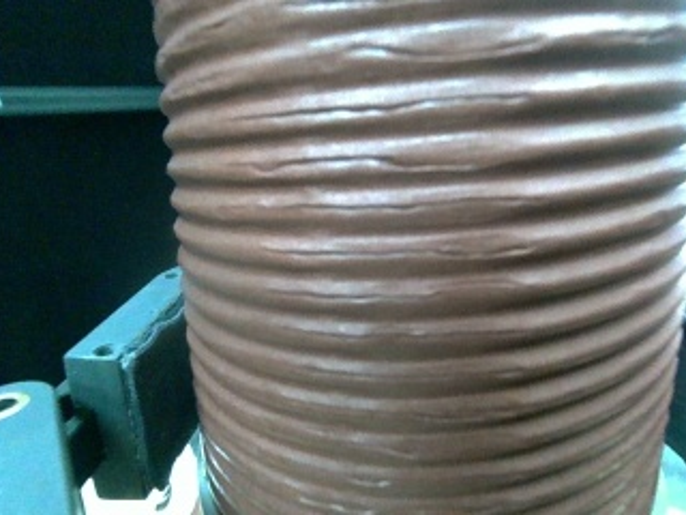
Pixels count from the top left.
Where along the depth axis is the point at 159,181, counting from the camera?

107.5 cm.

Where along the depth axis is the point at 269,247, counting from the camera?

5.1 cm.

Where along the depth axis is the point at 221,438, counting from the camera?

6.4 cm.

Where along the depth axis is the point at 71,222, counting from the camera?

94.0 cm.

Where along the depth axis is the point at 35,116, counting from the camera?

85.0 cm.

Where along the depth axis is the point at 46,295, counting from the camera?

92.6 cm.

